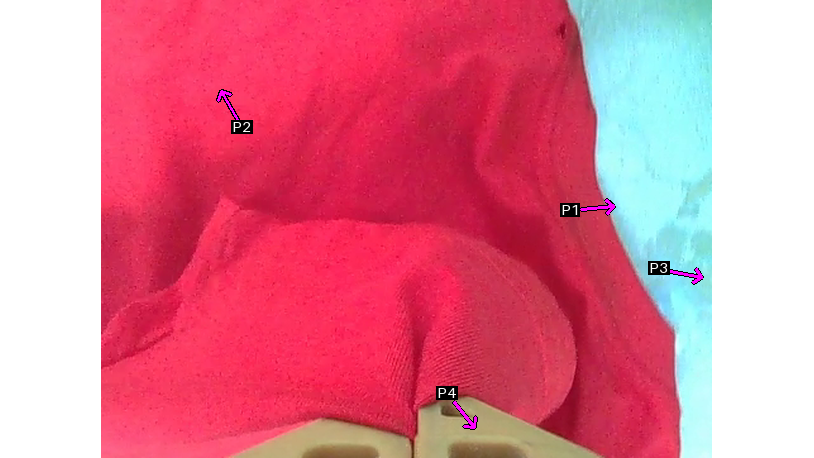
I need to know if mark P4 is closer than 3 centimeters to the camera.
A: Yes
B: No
B
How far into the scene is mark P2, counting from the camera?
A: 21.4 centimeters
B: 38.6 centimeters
A
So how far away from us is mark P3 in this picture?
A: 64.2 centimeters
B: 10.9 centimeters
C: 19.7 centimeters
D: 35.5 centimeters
C
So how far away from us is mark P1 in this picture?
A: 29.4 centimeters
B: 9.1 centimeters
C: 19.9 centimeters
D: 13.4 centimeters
C
